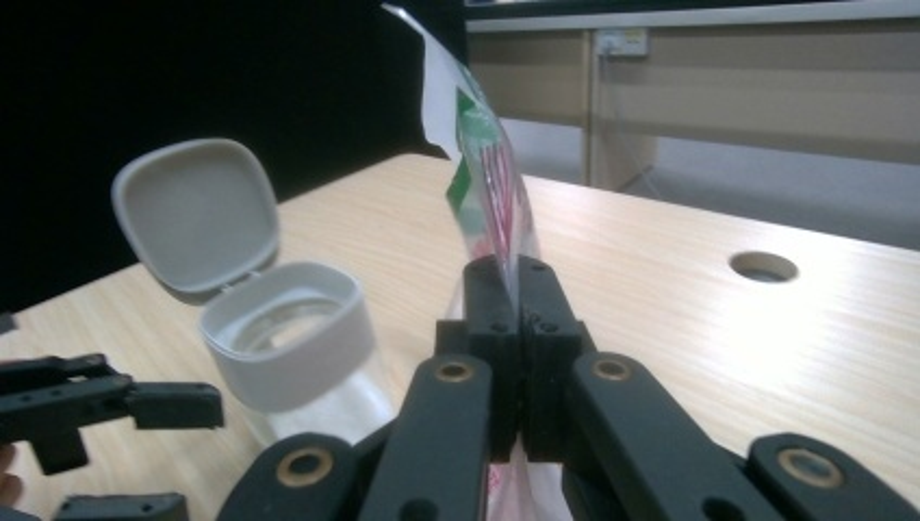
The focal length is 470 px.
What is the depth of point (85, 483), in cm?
28.2
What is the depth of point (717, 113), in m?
1.43
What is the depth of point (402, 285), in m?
0.43
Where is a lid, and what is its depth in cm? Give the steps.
Location: (194, 196)
Edges: (132, 248), (268, 180)
Apparent span = √((268 - 132)² + (248 - 180)²) = 152 px
Actual span ≈ 7.6 cm
Depth = focal length × actual span / apparent span = 470 × 7.6 / 152 = 23.5 cm
